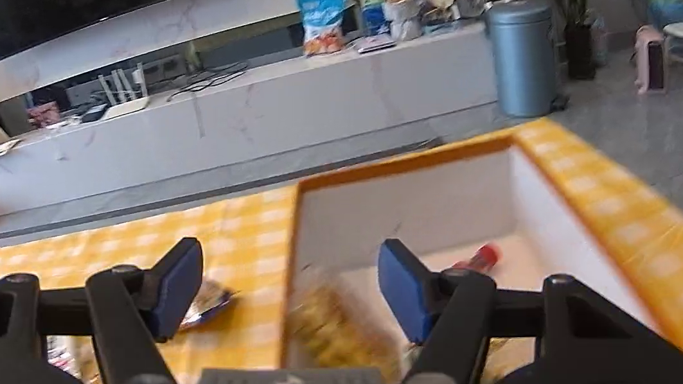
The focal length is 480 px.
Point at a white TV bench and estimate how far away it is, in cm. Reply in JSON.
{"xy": [235, 112], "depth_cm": 180.6}
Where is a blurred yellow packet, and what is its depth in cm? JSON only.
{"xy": [338, 334], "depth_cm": 27.8}
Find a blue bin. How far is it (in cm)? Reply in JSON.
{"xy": [521, 61], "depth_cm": 153.4}
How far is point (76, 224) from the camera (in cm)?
172.0
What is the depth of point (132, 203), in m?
1.781
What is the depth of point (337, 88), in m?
1.774
